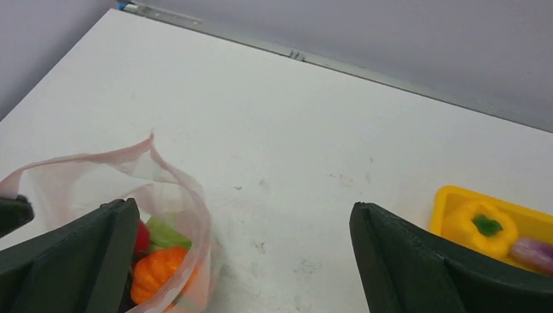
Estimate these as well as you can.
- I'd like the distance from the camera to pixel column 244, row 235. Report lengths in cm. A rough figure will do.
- About 51 cm.
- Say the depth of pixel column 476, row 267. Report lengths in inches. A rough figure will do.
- Depth: 3 in.
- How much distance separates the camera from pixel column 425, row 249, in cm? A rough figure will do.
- Pixel column 425, row 249 sits about 9 cm away.
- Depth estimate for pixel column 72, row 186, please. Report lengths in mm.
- It's 257 mm away.
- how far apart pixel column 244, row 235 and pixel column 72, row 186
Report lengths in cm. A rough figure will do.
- ~29 cm
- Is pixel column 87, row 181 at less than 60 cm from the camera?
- Yes.
